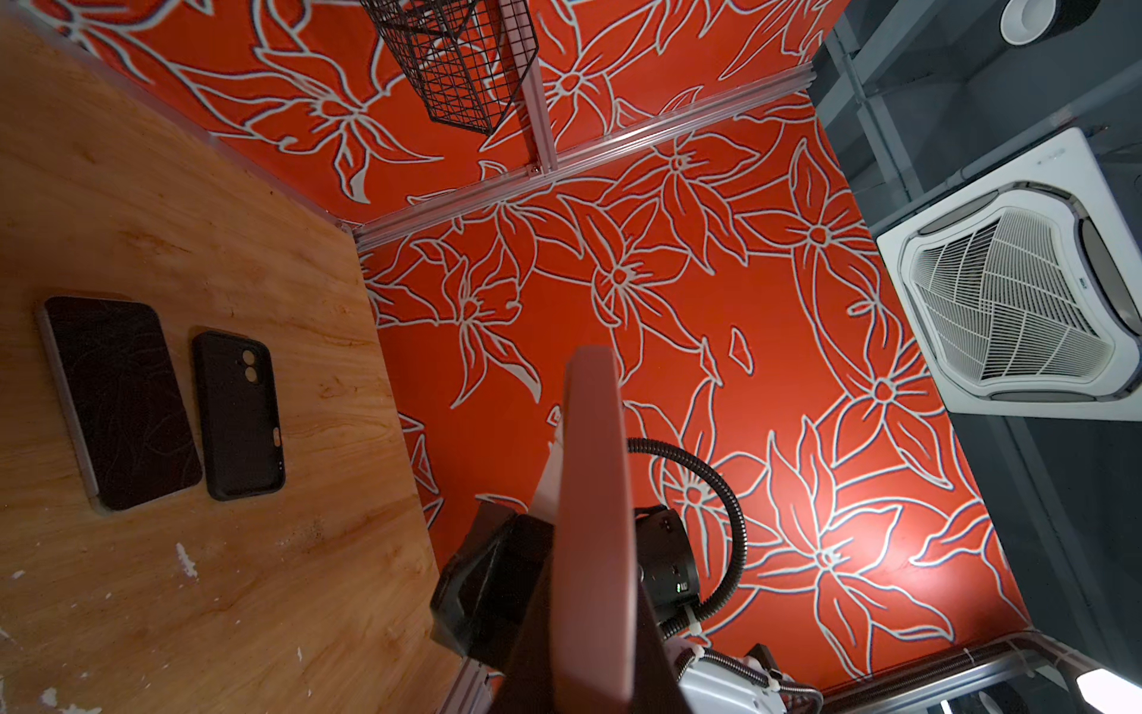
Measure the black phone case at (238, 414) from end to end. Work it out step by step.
Real span ~ 15.2 cm
Opposite edges: (230, 334), (248, 496)
Apparent span = sqrt((248 - 230)**2 + (496 - 334)**2) = 163 px
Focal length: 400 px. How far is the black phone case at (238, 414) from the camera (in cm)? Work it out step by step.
Distance = focal length * real span / apparent span = 400 * 15.2 / 163 = 37.3 cm
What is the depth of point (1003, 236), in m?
1.559
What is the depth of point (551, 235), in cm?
79.8
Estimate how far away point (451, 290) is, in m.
0.797
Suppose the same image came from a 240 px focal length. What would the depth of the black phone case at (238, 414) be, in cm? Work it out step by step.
Distance = focal length * real span / apparent span = 240 * 15.2 / 163 = 22.4 cm
